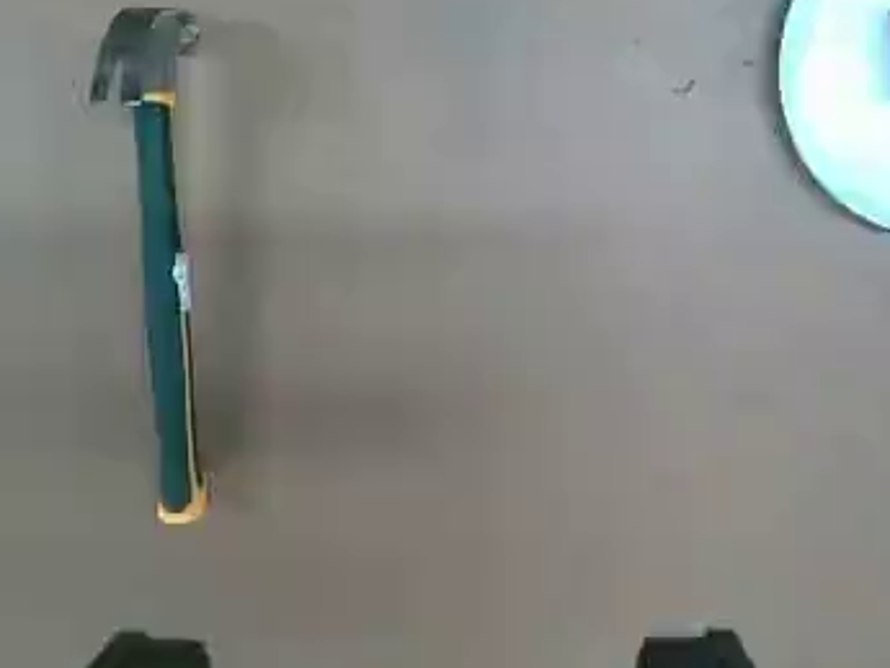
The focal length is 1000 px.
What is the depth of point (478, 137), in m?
0.554
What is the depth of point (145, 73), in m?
0.471
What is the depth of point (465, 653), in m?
0.609
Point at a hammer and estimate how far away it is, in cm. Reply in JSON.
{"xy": [143, 42], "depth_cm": 46.7}
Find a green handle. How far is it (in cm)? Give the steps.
Position in the image: (166, 287)
Endpoints: (153, 98), (183, 523)
Size in the image = sqrt((183 - 153)^2 + (523 - 98)^2) = 426 px
Physical size: about 23.5 cm
Depth = focal length * physical size / size in the image = 1000 * 23.5 / 426 = 55.2 cm
